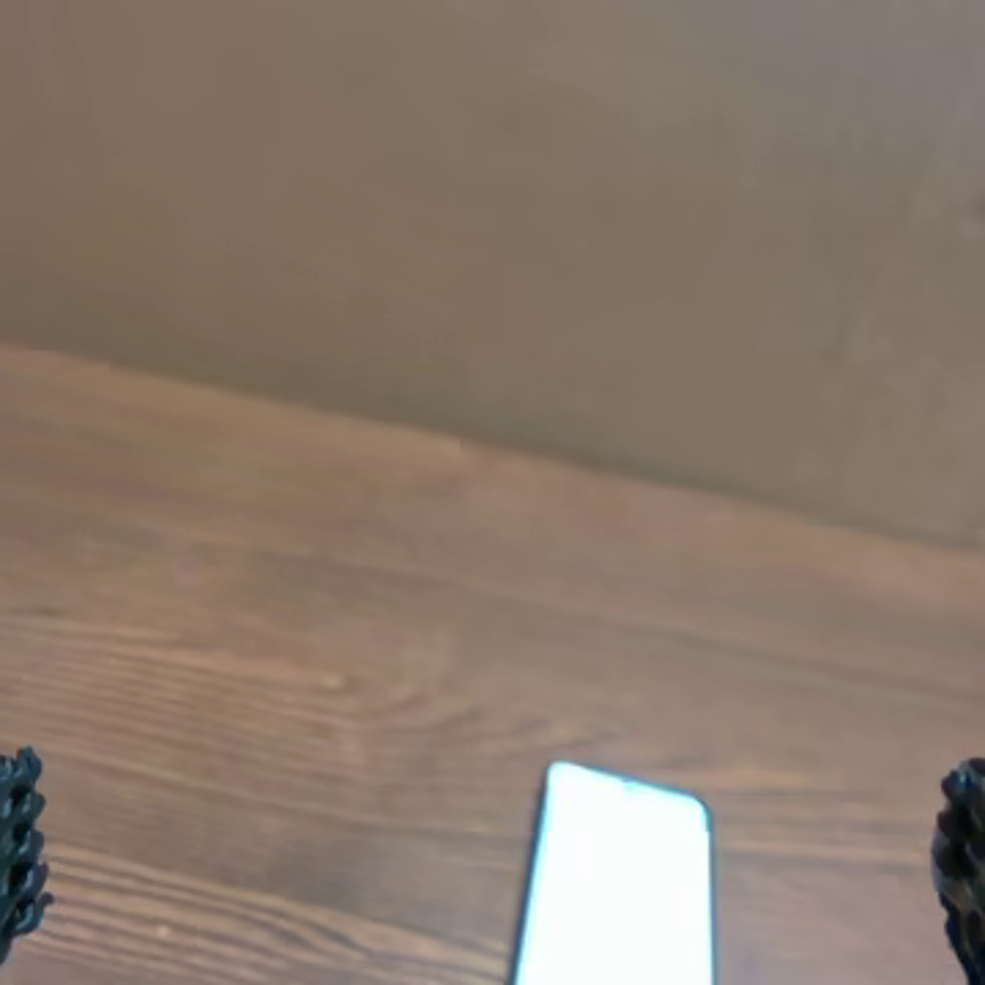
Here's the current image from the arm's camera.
Q1. How far sideways, vertically and forward or back is the phone at (619, 876) from the tool tip? A rough figure will do.
A1. Right: 3 inches, then down: 9 inches, then forward: 7 inches

